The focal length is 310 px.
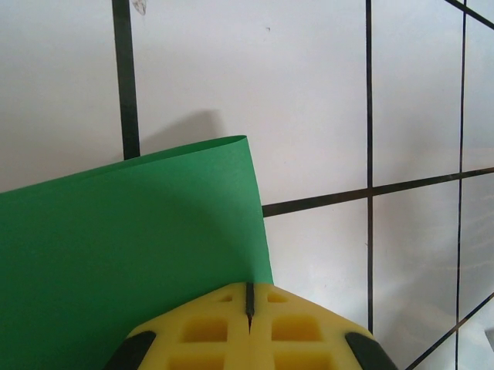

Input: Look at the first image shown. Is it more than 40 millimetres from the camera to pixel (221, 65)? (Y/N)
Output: Y
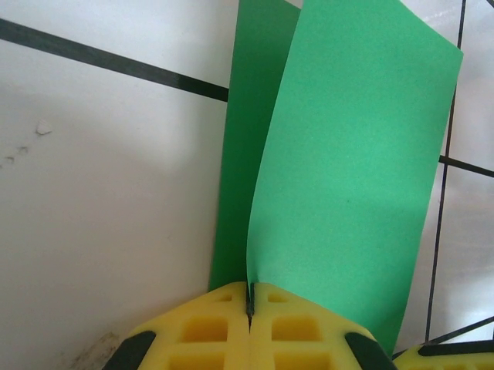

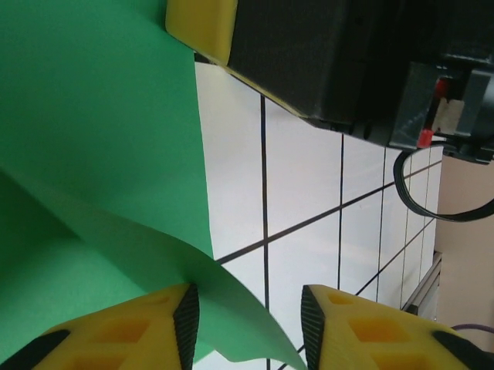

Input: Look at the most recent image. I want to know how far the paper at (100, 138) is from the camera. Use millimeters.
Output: approximately 109 millimetres
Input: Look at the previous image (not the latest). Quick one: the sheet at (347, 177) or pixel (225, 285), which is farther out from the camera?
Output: the sheet at (347, 177)
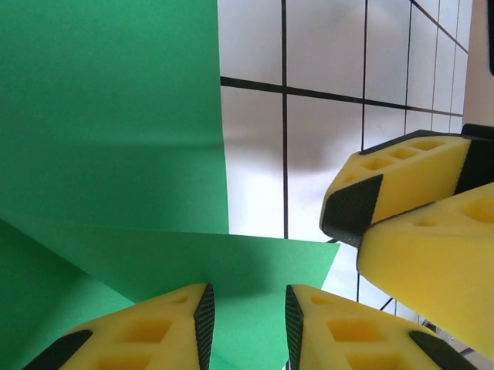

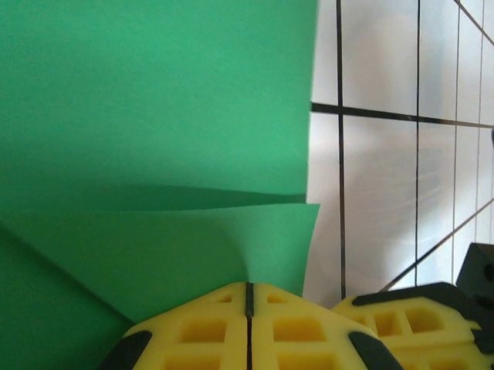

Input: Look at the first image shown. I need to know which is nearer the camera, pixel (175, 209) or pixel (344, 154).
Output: pixel (175, 209)
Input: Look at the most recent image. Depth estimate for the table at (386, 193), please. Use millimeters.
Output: approximately 173 millimetres
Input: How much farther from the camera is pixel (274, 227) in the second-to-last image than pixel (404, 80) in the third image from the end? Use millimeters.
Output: 85 millimetres
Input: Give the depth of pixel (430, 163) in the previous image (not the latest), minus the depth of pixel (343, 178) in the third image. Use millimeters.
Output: -144 millimetres
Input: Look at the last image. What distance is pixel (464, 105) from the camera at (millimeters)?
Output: approximately 287 millimetres
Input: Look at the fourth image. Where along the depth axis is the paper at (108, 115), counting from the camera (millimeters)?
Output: approximately 100 millimetres
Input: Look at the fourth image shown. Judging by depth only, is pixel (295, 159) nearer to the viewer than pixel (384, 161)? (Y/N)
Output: N
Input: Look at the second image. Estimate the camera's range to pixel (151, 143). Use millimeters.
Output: approximately 77 millimetres
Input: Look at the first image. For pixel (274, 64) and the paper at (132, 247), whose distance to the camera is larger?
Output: pixel (274, 64)
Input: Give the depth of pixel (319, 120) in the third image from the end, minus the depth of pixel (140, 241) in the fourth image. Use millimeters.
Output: 25 millimetres
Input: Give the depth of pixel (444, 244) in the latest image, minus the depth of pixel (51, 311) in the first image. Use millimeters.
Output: 195 millimetres
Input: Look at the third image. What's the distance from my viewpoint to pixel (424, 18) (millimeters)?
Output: approximately 83 millimetres
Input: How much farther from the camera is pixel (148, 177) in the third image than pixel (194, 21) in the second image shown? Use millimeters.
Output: 43 millimetres
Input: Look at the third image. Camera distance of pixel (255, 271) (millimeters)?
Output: approximately 182 millimetres
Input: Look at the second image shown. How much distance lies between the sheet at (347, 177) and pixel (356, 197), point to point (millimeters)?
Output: approximately 10 millimetres
